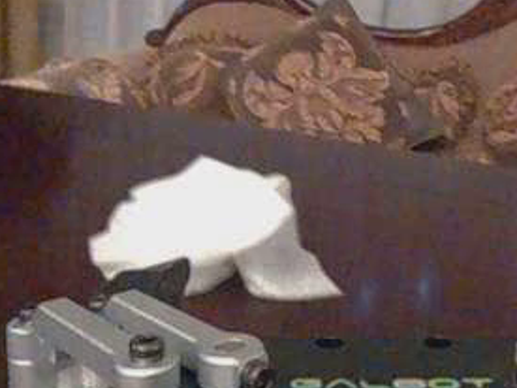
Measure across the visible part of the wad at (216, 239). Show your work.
Physical size ≈ 5.1 cm
Opposite edges: (213, 287), (221, 163)
Size in pixels = √((221 - 213)² + (287 - 163)²) = 124 px
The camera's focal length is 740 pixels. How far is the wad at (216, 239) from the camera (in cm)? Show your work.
Distance = focal length · physical size / size in pixels = 740 · 5.1 / 124 = 30.4 cm
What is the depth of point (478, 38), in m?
1.732
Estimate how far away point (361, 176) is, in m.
0.450
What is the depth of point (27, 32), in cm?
273.8
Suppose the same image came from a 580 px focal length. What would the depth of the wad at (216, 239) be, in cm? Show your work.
Distance = focal length · physical size / size in pixels = 580 · 5.1 / 124 = 23.9 cm
